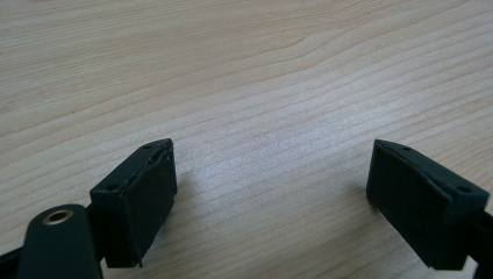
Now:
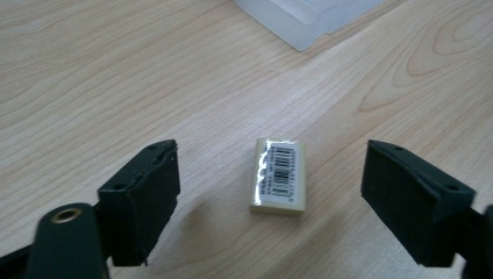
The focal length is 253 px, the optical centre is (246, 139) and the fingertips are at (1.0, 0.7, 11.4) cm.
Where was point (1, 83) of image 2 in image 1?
[274, 29]
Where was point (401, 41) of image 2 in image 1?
out of view
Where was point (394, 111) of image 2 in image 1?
out of view
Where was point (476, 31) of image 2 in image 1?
out of view
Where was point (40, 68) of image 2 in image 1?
[307, 22]
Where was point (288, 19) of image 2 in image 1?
out of view
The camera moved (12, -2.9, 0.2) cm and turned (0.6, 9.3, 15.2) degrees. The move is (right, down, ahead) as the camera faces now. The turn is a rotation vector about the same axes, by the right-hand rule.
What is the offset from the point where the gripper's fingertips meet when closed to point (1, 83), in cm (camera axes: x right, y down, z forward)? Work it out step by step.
In image 1: (274, 29)
Lens distortion: small
Corrected for the turn = (274, 29) rotated by (-0.6, -9.3, -15.2) degrees = (204, 34)
Disparity in x = 204 - 1 = 203 px
Pixels from centre = 204 - 246 = -42 px
Depth = (focal length * move right - pixels from centre * move ahead) / disparity = (253 * 12 - (-42) * 0.2) / 203 = (3036 - (-8.4)) / 203 = 3044.4 / 203 = 15.0 cm
Right of the camera = (x - centre x) * depth / focal length = (1 - 246) * 15.0 / 253 = -14.5 cm
Down from the camera = (y - centre y) * depth / focal length = (83 - 139) * 15.0 / 253 = -3.3 cm
From the fingertips = (right, down, depth) - fingertips = (-14.5, -3.3, 15.0) - (1.0, 0.7, 11.4) = (-15.5, -4.0, 3.6) cm
Is that point where the fingertips would close? no
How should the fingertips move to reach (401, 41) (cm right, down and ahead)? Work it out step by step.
In image 1: out of view, so can't triangulate
Depth by eye ~ 16.9 cm
Right of the camera ~ 10.5 cm
Down from the camera ~ -6.7 cm
From the fingertips = (right, down, depth) - fingertips = (10.5, -6.7, 16.9) - (1.0, 0.7, 11.4) = (9.5, -7.4, 5.5) cm
Is that point where the fingertips would close? no
